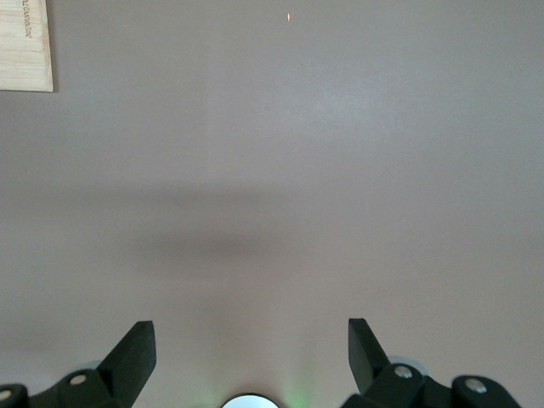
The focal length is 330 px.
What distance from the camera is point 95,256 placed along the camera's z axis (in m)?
0.643

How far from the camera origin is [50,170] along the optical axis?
2.010 ft

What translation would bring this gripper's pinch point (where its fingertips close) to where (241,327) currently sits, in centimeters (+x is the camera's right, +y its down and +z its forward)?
(-5.4, 18.7, 49.8)

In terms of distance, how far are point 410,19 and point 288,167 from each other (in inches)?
12.56

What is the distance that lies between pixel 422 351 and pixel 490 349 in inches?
5.21

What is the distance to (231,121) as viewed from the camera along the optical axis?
23.09 inches

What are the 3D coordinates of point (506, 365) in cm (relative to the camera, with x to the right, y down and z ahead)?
(46.8, 32.4, 65.7)

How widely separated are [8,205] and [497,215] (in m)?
0.923

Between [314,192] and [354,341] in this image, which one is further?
[314,192]

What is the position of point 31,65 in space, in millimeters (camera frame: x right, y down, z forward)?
(-426, -244, 571)

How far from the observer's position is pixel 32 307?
66.8 centimetres

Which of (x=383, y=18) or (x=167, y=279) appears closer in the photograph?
(x=383, y=18)

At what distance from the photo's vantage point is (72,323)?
0.672m

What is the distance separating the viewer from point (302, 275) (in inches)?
25.07

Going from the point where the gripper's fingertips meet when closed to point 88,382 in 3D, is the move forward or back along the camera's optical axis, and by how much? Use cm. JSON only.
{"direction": "back", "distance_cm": 6.1}

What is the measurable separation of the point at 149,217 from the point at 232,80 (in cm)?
29.7

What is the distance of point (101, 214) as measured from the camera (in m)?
0.626

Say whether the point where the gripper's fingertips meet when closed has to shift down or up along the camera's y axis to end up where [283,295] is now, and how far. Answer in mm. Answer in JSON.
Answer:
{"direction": "down", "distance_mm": 117}

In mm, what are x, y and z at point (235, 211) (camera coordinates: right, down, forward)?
(-72, 11, 617)

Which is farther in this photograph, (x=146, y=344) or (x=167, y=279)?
(x=167, y=279)

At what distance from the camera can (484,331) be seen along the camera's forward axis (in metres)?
0.645

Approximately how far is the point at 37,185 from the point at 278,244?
1.542 feet

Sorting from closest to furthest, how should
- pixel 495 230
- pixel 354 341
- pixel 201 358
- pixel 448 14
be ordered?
1. pixel 354 341
2. pixel 448 14
3. pixel 495 230
4. pixel 201 358

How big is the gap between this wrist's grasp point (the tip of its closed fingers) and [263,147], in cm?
46.0

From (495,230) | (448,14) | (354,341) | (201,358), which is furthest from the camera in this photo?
(201,358)

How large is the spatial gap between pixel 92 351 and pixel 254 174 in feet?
1.667

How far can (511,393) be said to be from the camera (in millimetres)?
668
